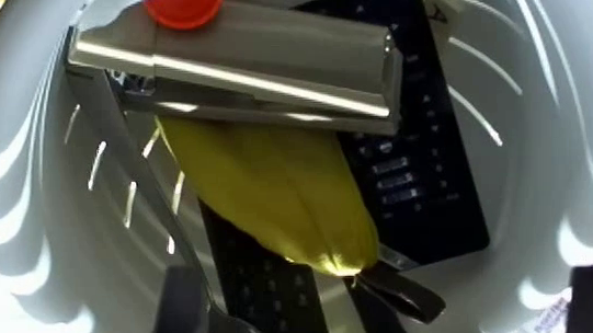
[request] The point at [254, 101] from the point at [288, 94], distance? [inches]
[reply] 0.8 inches
[request] Does the point at [254, 101] sit beyond the 7 inches mark from the camera? Write 1 for yes and 0 for no.
[reply] 1
[request] I'm trying to figure out if the point at [77, 65] or the point at [505, 214] is closer to the camera. Which?
[reply] the point at [77, 65]
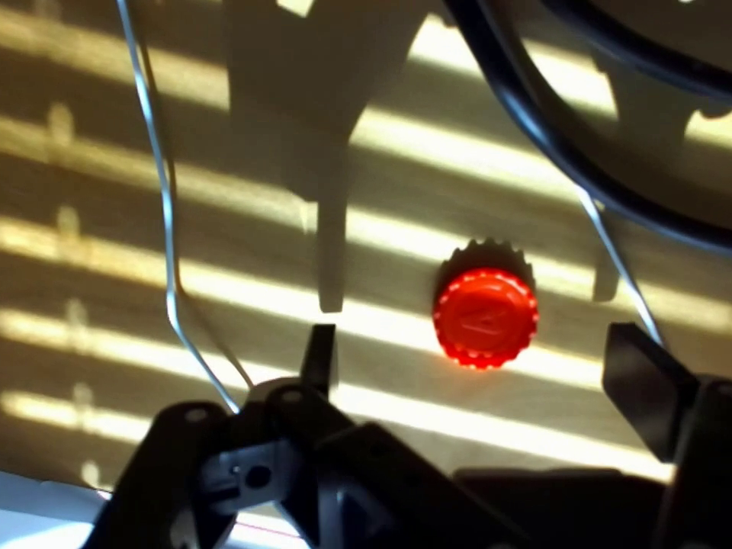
[request] The point at [421, 473] from the ridged red-orange cap at pixel [487, 318], distance? [inches]
[reply] 3.3 inches
[request] Does the point at [239, 392] sit beyond the 3 inches mark from the camera? Write 1 for yes and 0 for no.
[reply] 1
[request] I'm trying to figure out if the point at [293, 380] or the point at [607, 172] is closer to the camera. Which?
[reply] the point at [293, 380]
